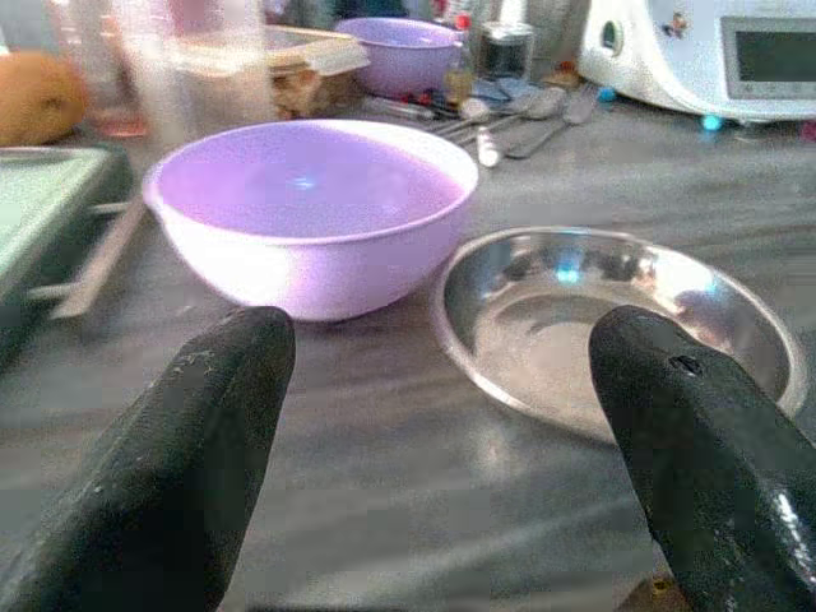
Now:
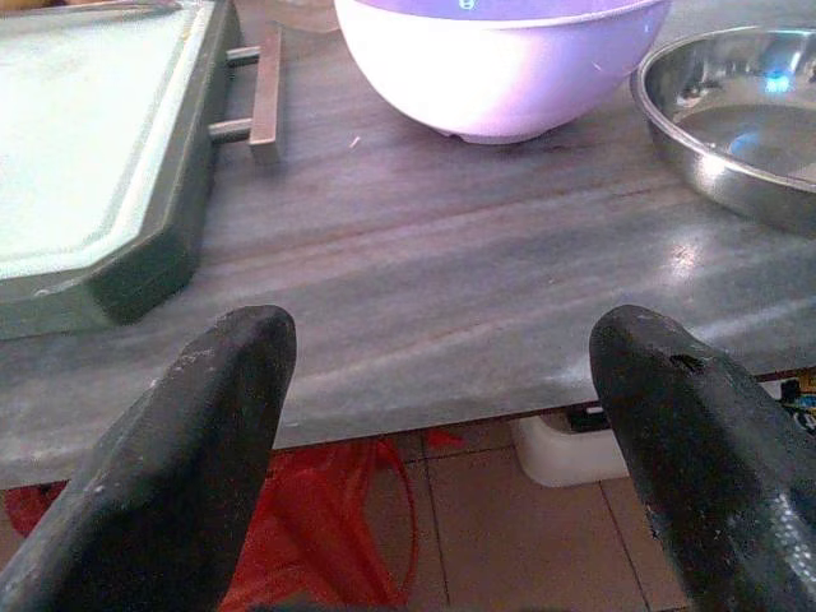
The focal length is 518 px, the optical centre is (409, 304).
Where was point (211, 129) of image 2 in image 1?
[29, 294]
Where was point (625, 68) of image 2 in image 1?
[417, 271]
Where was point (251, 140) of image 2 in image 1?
[63, 311]
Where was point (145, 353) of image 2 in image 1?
out of view
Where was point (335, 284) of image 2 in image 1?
hidden
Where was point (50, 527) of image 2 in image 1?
on the gripper
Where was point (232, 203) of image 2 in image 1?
[30, 373]
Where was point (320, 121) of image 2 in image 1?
[160, 284]
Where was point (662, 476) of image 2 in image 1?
on the gripper
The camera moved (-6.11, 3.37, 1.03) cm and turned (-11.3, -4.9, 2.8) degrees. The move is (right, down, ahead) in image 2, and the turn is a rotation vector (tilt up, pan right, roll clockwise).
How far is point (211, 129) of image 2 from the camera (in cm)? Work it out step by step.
In image 1: (29, 294)
Lens distortion: small
Without the rotation = (29, 294) rotated by (11.3, 4.9, -2.8) degrees = (84, 211)
Disparity in x = 84 - 211 = -127 px
Pixels from centre = 84 - 409 = -325 px
Depth = (focal length * move right - pixels from centre * move ahead) / disparity = (518 * (-6.11) - (-325) * 1.03) / (-127) = (-3164.98 - (-334.75)) / (-127) = -2830.23 / (-127) = 22.3 cm
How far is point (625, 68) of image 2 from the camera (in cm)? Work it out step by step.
In image 1: (417, 271)
Lens distortion: small
Without the rotation = (417, 271) rotated by (11.3, 4.9, -2.8) degrees = (458, 164)
Disparity in x = 458 - 625 = -167 px
Pixels from centre = 458 - 409 = 49 px
Depth = (focal length * move right - pixels from centre * move ahead) / disparity = (518 * (-6.11) - 49 * 1.03) / (-167) = (-3164.98 - 50.47) / (-167) = -3215.45 / (-167) = 19.3 cm
